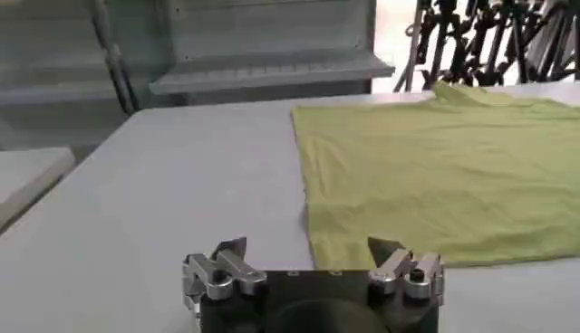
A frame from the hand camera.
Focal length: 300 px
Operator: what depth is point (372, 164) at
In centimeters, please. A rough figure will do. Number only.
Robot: 41
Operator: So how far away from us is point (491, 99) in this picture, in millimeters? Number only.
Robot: 583
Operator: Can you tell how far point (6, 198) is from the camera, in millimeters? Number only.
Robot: 373
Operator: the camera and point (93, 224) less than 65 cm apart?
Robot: yes
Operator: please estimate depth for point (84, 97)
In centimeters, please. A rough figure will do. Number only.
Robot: 104
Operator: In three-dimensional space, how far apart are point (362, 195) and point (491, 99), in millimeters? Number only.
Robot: 423
